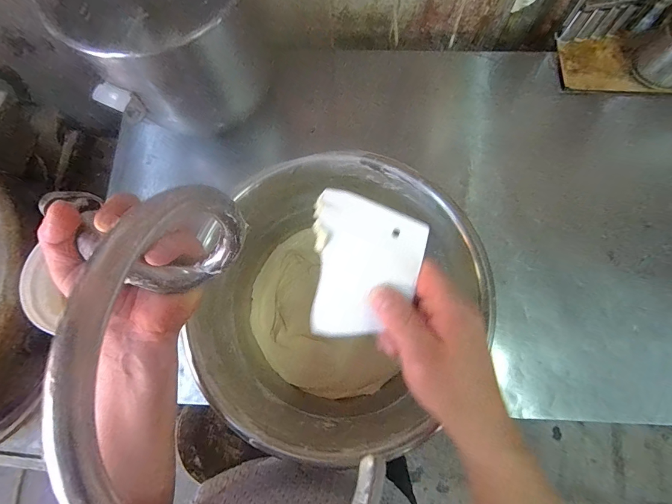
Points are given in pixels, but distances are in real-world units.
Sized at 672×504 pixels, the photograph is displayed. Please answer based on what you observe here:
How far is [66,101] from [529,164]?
1495mm

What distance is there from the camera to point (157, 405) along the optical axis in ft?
0.975

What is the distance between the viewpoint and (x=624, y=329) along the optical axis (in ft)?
2.225

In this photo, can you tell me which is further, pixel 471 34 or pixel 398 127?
pixel 398 127

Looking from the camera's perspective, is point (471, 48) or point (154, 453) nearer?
point (154, 453)

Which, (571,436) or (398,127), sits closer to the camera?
(398,127)

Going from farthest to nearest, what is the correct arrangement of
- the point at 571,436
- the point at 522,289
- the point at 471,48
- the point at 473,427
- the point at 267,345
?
the point at 571,436, the point at 471,48, the point at 522,289, the point at 267,345, the point at 473,427

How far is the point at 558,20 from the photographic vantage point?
0.811 metres

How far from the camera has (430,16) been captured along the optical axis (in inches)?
34.34

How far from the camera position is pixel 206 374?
1.228 ft

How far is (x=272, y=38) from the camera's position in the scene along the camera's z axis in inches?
33.82

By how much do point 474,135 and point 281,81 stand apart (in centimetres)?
59.9

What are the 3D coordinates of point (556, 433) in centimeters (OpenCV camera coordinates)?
(94.5, 77.8, 149.8)

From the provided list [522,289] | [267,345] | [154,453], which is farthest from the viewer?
[522,289]

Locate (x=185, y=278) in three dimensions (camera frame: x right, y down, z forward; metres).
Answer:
(-0.120, 0.021, 0.278)

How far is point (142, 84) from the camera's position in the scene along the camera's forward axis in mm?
585

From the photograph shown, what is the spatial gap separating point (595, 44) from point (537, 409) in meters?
0.832

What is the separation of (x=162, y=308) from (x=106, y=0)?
72.0 cm

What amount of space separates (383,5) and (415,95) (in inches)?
10.75

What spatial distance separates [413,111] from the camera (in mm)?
1084

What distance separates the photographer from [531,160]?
1.021 m

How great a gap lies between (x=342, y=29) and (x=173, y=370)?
0.887m

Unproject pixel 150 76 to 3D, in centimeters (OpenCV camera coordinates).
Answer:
(-31.2, -29.5, 58.7)
